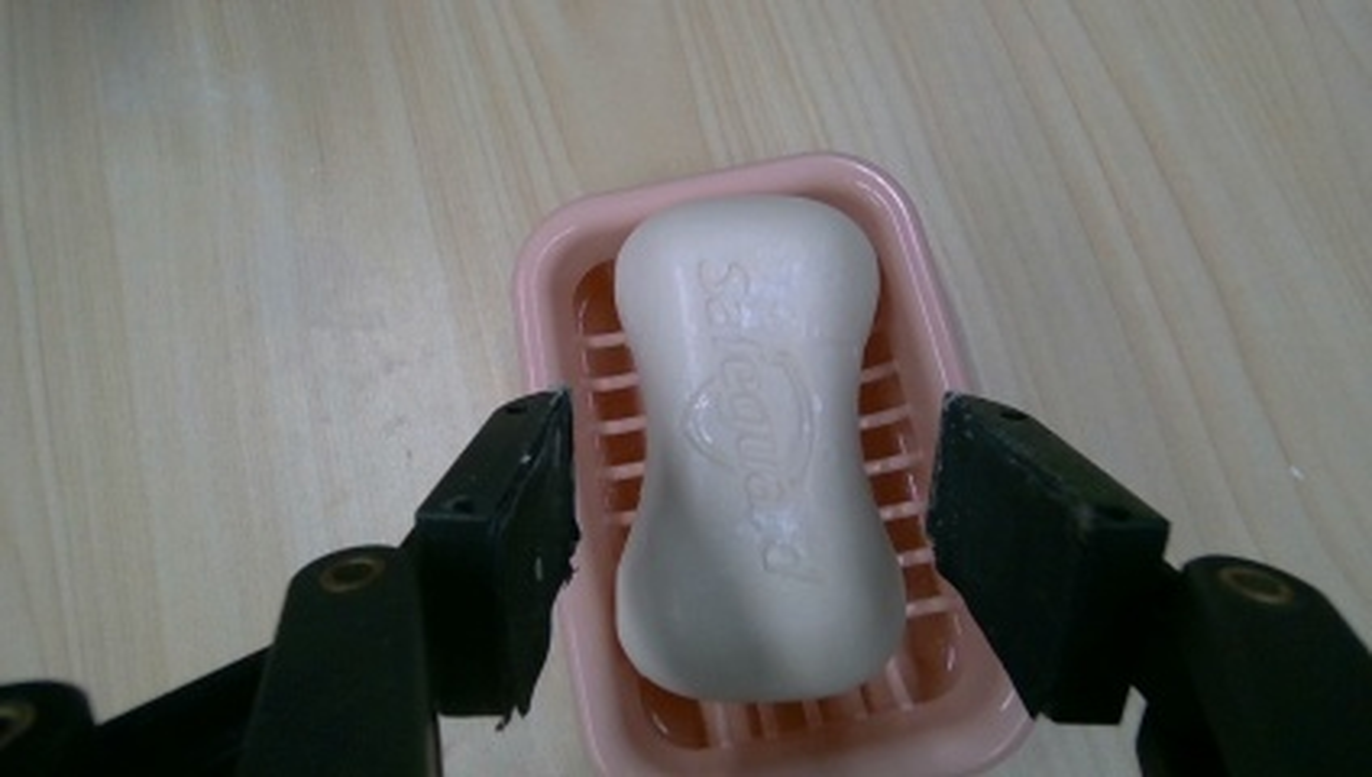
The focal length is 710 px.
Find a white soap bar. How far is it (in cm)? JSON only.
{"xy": [758, 590], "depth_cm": 11.4}
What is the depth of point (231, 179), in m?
0.189
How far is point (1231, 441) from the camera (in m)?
0.163
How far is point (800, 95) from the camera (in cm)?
18.7
